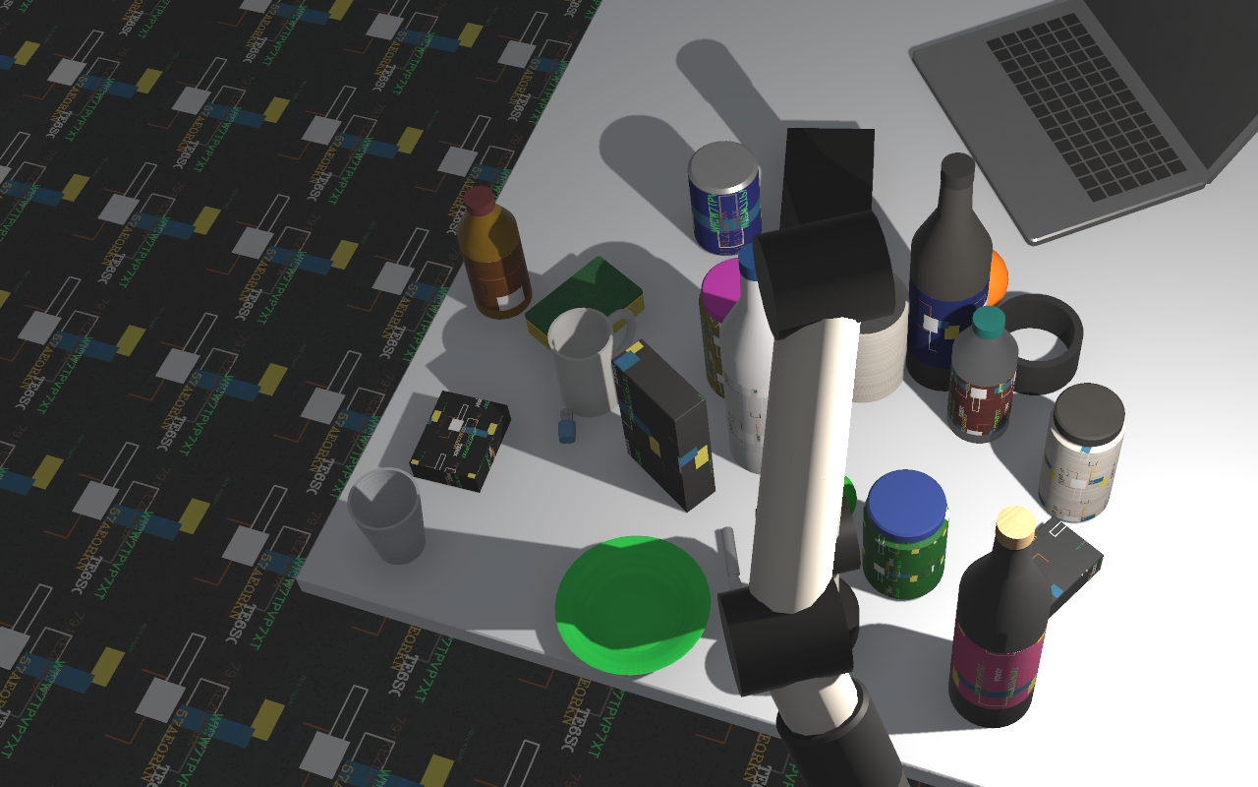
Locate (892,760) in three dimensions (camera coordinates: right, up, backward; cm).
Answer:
(18.3, -25.4, -126.5)

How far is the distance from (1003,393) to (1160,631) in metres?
0.264

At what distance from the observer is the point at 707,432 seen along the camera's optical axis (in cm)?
172.2

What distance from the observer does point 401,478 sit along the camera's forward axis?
5.794ft

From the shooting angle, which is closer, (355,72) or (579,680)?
(579,680)

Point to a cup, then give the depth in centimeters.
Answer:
(387, 508), 180.3 centimeters

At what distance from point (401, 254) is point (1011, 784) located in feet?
5.716

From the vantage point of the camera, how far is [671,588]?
5.742 feet

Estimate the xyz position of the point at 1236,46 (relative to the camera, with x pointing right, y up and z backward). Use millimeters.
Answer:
(644, 367, -1935)

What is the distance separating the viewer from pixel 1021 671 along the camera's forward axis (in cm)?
155.6

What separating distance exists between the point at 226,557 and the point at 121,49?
116.3cm

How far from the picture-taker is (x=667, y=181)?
2.048m

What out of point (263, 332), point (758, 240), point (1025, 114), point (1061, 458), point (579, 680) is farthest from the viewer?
point (263, 332)

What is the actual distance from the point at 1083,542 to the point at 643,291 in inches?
21.38

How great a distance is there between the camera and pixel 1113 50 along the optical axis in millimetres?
2076

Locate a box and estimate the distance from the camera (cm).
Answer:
[664,425], 169.7 cm

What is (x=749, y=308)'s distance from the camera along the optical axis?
1632 millimetres

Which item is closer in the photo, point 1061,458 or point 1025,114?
point 1061,458

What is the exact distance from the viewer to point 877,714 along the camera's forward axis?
49.44 inches
